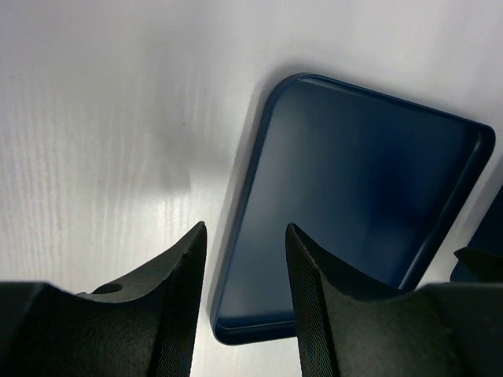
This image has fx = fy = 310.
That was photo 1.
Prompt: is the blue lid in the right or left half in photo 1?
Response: Right.

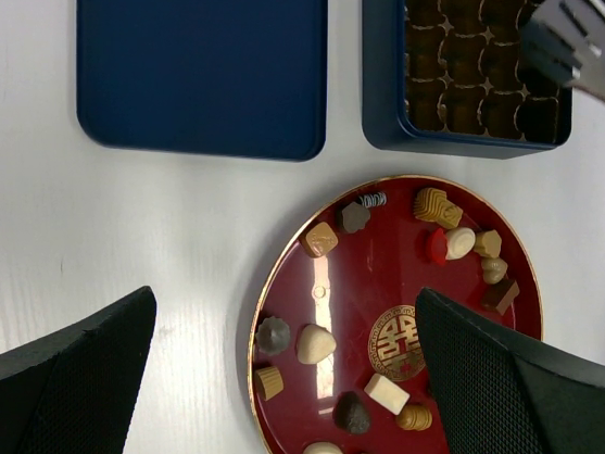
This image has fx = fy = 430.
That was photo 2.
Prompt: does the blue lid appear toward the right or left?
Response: Left.

